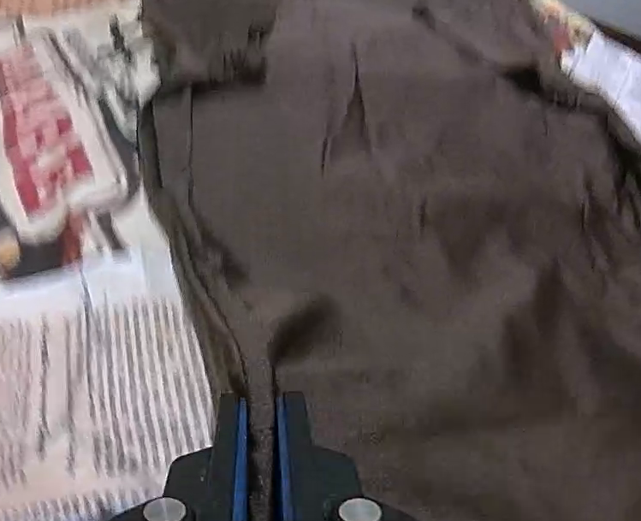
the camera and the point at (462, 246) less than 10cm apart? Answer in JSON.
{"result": false}
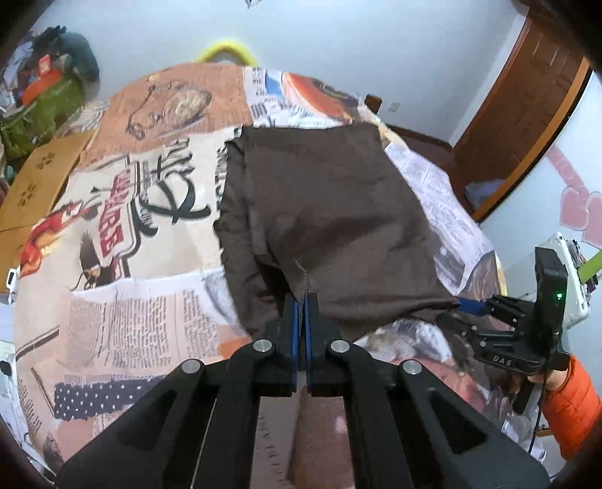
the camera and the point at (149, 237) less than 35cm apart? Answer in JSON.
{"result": true}
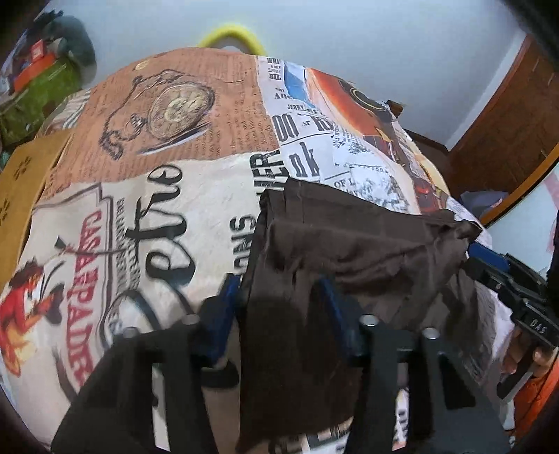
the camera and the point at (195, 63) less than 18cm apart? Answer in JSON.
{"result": false}
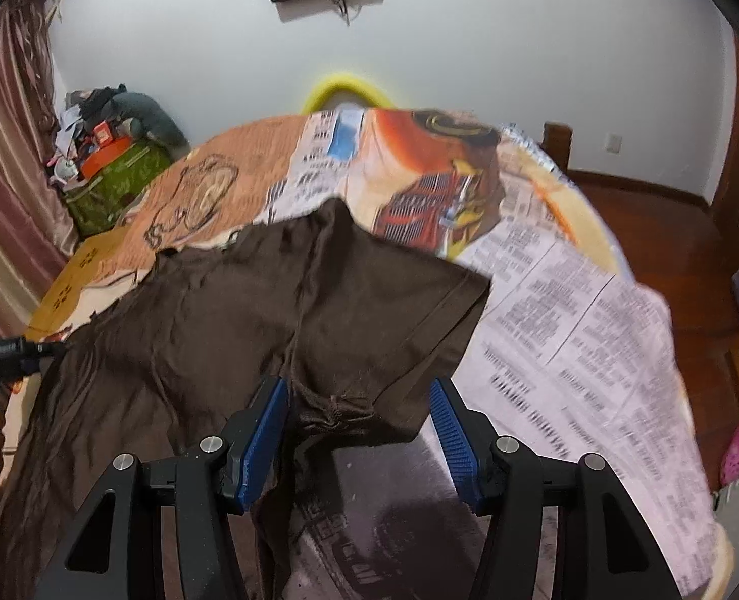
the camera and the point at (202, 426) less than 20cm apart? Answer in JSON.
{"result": true}
